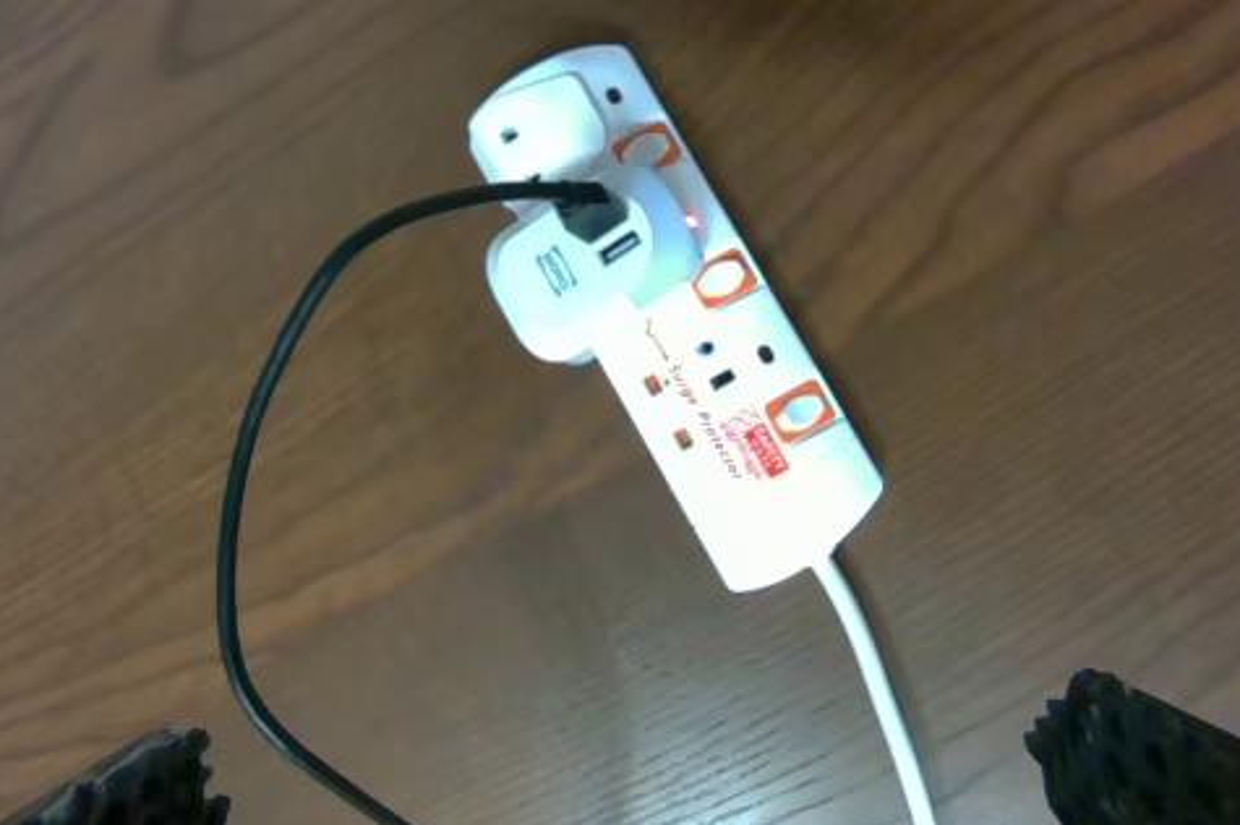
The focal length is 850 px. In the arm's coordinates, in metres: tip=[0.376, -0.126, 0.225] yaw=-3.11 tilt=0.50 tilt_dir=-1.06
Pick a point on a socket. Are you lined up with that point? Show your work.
Socket: at (740, 450)
Where the gripper would land: (743, 570)
Offset right in the image ≈ -0.001 m
Offset up in the image ≈ 0.042 m
Image right, in the arm's axes = (cos(yaw), sin(yaw)) = (cos(-3.11), sin(-3.11)) = (-1.000, -0.032)
Image up, in the arm's axes = (-sin(yaw), cos(yaw)) = (0.032, -1.000)
Move = offset right × image right + offset up × image up = -0.001 × (-1.000, -0.032) + 0.042 × (0.032, -1.000) = (0.002, -0.042) m
New position = tip + move = (0.376, -0.126) + (0.002, -0.042) = (0.378, -0.168) m
Distance to move = √(0.002² + (-0.042)²) = 0.042 m
Lined up (within 0.02 m)? 0.042 ≥ 0.02, so no
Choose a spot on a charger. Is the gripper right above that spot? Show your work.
Charger: at (656, 241)
Where the gripper would land: (743, 570)
Offset right in the image ≈ -0.025 m
Offset up in the image ≈ 0.107 m
Image right, in the arm's axes = (cos(yaw), sin(yaw)) = (cos(-3.11), sin(-3.11)) = (-1.000, -0.032)
Image up, in the arm's axes = (-sin(yaw), cos(yaw)) = (0.032, -1.000)
Move = offset right × image right + offset up × image up = -0.025 × (-1.000, -0.032) + 0.107 × (0.032, -1.000) = (0.028, -0.106) m
New position = tip + move = (0.376, -0.126) + (0.028, -0.106) = (0.404, -0.232) m
Distance to move = √(0.028² + (-0.106)²) = 0.110 m
Lined up (within 0.02 m)? 0.110 ≥ 0.02, so no
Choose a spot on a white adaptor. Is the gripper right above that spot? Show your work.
White adaptor: at (549, 296)
Where the gripper would land: (743, 570)
Offset right in the image ≈ -0.059 m
Offset up in the image ≈ 0.091 m
Image right, in the arm's axes = (cos(yaw), sin(yaw)) = (cos(-3.11), sin(-3.11)) = (-1.000, -0.032)
Image up, in the arm's axes = (-sin(yaw), cos(yaw)) = (0.032, -1.000)
Move = offset right × image right + offset up × image up = -0.059 × (-1.000, -0.032) + 0.091 × (0.032, -1.000) = (0.062, -0.089) m
New position = tip + move = (0.376, -0.126) + (0.062, -0.089) = (0.438, -0.215) m
Distance to move = √(0.062² + (-0.089)²) = 0.108 m
Lined up (within 0.02 m)? 0.108 ≥ 0.02, so no
